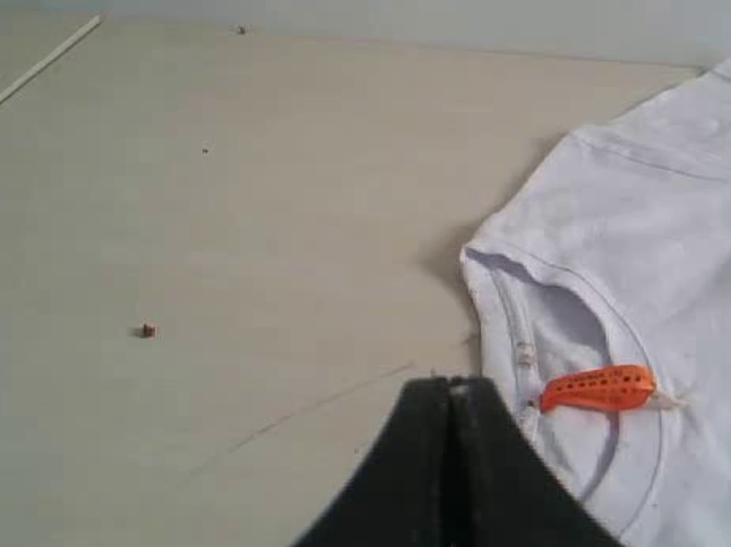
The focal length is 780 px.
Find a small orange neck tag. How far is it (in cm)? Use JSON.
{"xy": [609, 389], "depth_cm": 33.6}
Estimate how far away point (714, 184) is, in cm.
50.7
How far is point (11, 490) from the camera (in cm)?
30.4
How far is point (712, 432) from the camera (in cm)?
34.0
